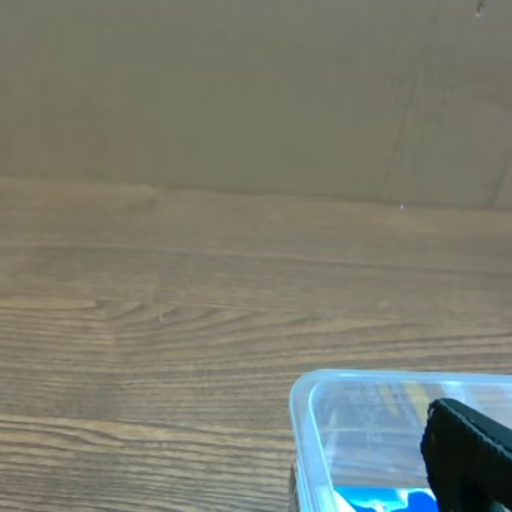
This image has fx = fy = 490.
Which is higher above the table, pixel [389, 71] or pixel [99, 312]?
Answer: Pixel [389, 71] is higher.
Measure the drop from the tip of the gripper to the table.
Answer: The tips are 16.9 centimeters up.
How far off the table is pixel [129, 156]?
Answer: Its height is 3.5 centimeters.
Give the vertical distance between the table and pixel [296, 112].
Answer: It's 10.6 centimeters up.
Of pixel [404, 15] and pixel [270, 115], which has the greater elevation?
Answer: Pixel [404, 15] is higher.
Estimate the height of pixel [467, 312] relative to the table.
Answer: Its height is 0.0 centimeters.
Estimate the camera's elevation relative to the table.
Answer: The camera is at 24.6 centimeters.
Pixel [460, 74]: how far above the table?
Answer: It's 16.2 centimeters up.
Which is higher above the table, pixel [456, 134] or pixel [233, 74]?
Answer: Pixel [233, 74] is higher.
